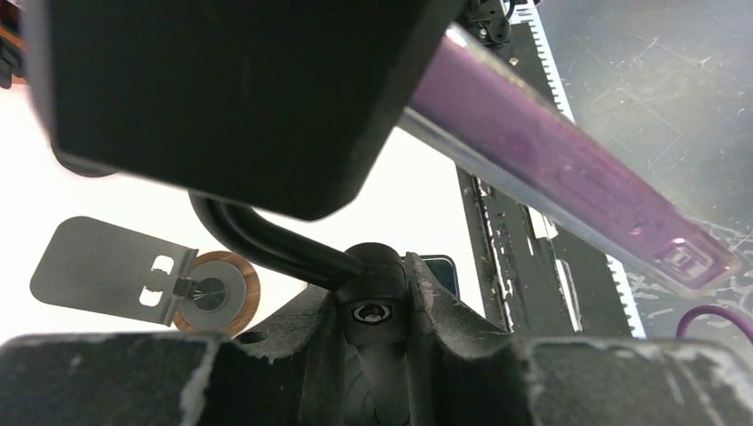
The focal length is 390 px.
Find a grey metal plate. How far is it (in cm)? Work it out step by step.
Position in the image: (103, 262)
Edge pixels: (99, 313), (125, 229)
Size in pixels = sqrt((125 - 99)**2 + (313 - 229)**2) = 88 px
True size ~ 6.6 cm
Depth = focal length * true size / size in pixels = 390 * 6.6 / 88 = 29.2 cm
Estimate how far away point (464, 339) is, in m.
0.07
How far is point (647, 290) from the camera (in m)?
0.38
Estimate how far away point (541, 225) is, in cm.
40.8
